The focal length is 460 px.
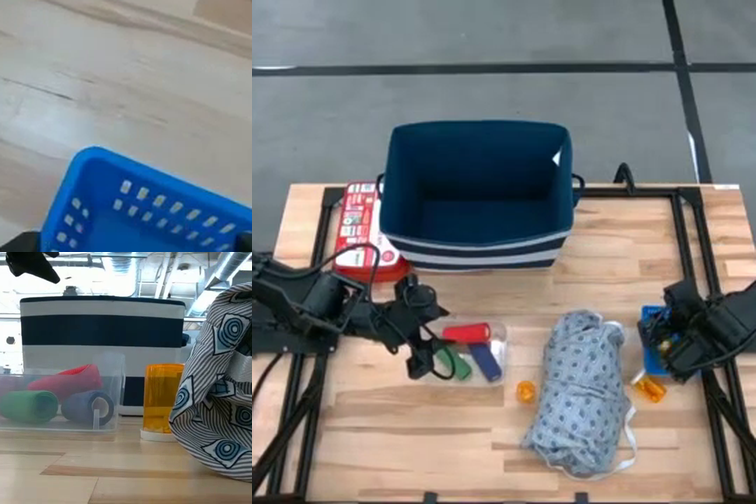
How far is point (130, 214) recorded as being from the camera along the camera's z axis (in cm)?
20.9

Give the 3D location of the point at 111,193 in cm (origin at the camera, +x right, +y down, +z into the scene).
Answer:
(-0.6, 2.8, 19.0)

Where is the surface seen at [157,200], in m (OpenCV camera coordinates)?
(0.012, 0.030, 0.185)

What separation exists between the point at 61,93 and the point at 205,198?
0.10 m

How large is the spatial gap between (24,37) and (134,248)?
0.402 ft

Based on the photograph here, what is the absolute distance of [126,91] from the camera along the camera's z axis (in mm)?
241

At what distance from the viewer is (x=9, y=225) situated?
0.713ft

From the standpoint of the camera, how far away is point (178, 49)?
0.25m

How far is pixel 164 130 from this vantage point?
9.33 inches

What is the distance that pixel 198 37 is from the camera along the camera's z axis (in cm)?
25.3

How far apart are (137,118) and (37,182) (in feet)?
0.20

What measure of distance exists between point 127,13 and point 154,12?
1.4 cm

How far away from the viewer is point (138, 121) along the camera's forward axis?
0.778 feet

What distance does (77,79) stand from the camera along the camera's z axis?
0.791 ft

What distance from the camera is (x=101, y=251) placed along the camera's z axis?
21.1 cm

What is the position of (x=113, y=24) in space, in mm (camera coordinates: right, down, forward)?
(-7, -53, 251)
